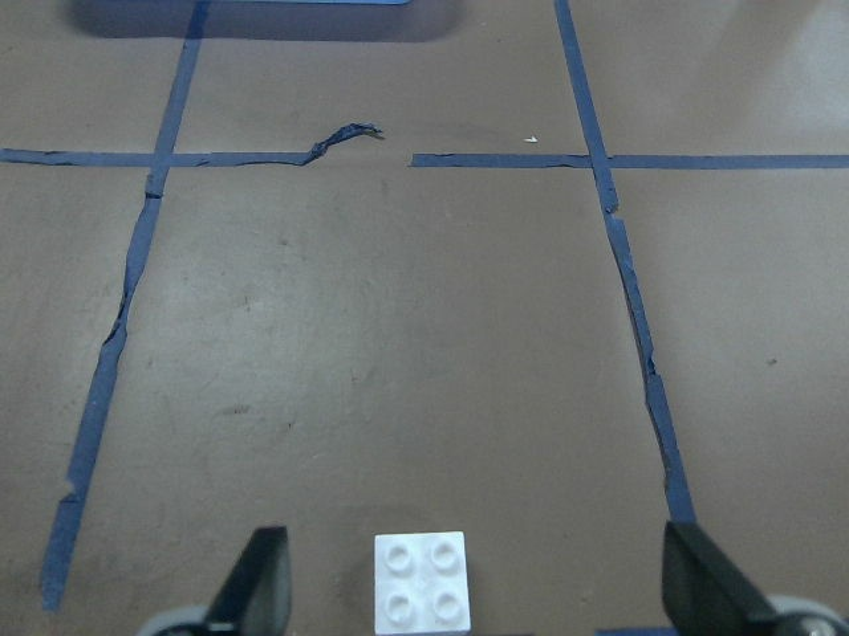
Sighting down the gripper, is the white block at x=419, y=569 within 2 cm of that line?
No
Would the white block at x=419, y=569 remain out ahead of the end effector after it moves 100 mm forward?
No
